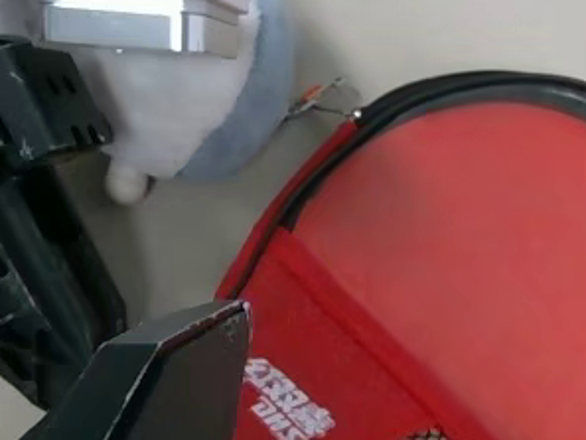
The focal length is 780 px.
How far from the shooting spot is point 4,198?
0.199m

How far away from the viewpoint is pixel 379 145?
0.278 metres

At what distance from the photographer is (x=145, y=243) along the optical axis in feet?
0.878

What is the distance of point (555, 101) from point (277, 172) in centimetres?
11.1

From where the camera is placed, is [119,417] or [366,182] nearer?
[119,417]

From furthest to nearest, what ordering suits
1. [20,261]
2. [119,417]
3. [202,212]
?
[202,212]
[20,261]
[119,417]

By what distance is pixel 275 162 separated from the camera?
11.23 inches

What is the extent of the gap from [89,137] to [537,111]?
0.547ft

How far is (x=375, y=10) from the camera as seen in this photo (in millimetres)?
329

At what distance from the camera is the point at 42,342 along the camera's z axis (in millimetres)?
205

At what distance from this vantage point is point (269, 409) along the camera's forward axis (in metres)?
0.217

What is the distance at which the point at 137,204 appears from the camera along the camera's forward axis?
274 mm

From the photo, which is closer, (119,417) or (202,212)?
(119,417)

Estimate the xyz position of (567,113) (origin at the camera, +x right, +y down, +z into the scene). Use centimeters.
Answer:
(10.6, -4.2, 29.0)

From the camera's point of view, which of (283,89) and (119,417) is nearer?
(119,417)

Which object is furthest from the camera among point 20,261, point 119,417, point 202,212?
point 202,212

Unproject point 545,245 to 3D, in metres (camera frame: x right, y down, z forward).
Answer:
(0.088, 0.009, 0.263)

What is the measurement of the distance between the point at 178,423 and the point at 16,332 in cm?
13.8

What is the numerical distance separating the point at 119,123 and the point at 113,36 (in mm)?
47

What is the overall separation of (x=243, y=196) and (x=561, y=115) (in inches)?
4.89

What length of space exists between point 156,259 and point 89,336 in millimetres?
58

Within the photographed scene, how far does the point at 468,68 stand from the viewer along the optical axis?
315 millimetres

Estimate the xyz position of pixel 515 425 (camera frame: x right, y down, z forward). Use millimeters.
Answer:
(68, 63, 229)
